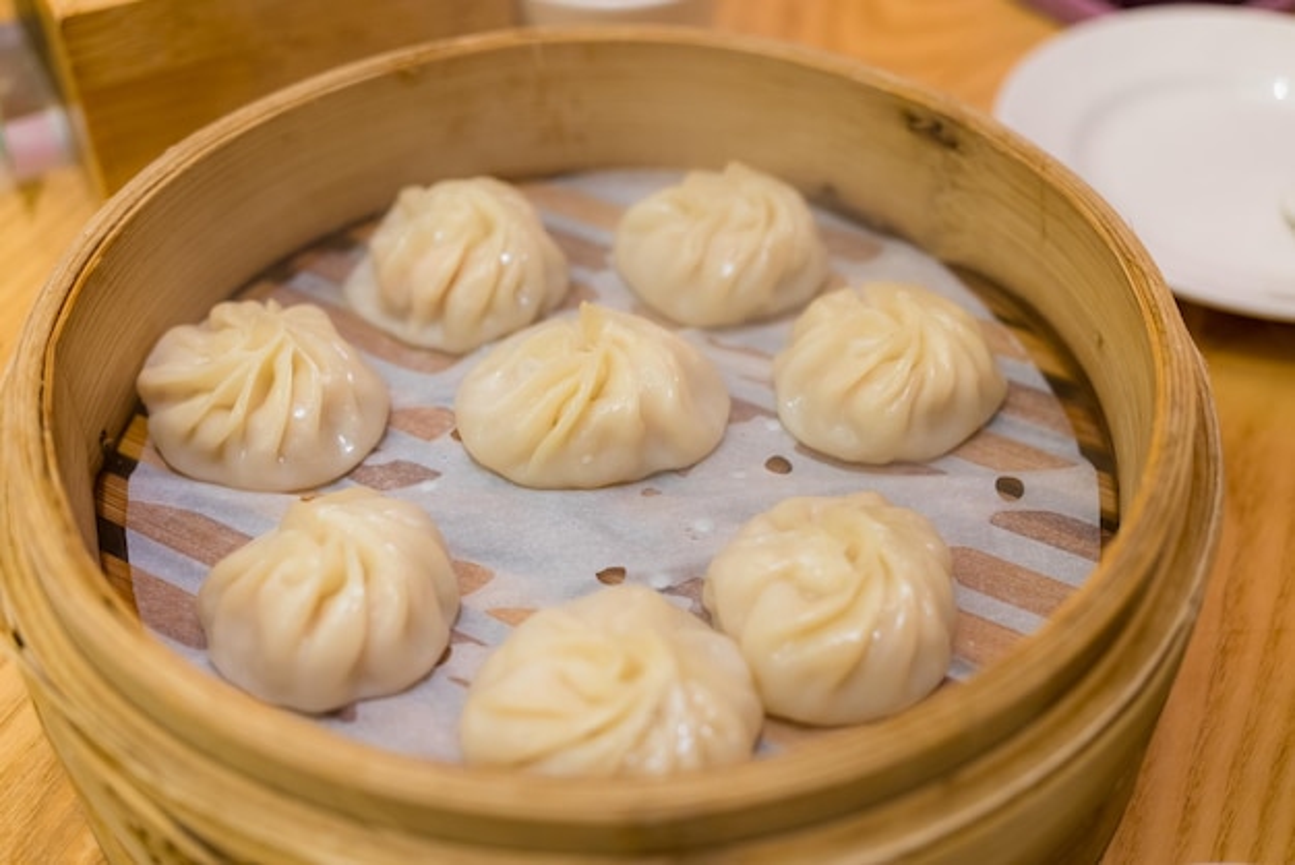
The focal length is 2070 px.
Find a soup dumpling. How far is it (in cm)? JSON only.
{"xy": [836, 607], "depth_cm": 40.5}
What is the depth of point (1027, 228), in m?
0.473
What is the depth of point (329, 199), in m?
0.516
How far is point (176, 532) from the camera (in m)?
0.439
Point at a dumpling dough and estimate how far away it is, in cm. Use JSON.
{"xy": [611, 692], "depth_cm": 38.0}
